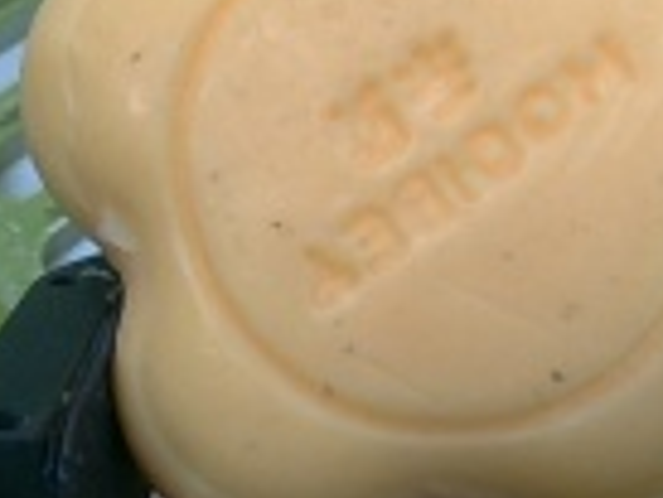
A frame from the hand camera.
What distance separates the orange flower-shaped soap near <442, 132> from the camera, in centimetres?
I'd say 6.3cm.

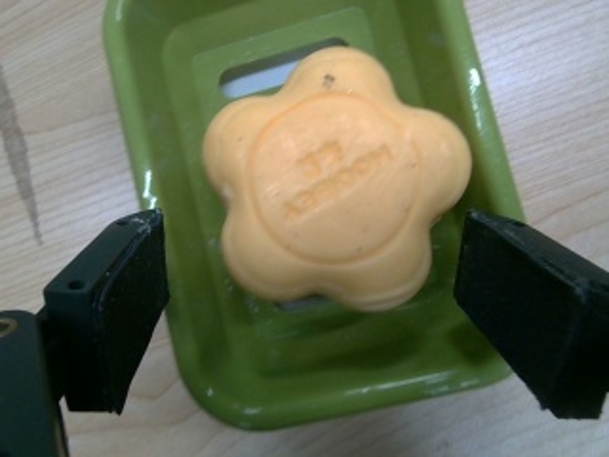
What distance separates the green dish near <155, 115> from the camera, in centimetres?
I'd say 11.1cm.

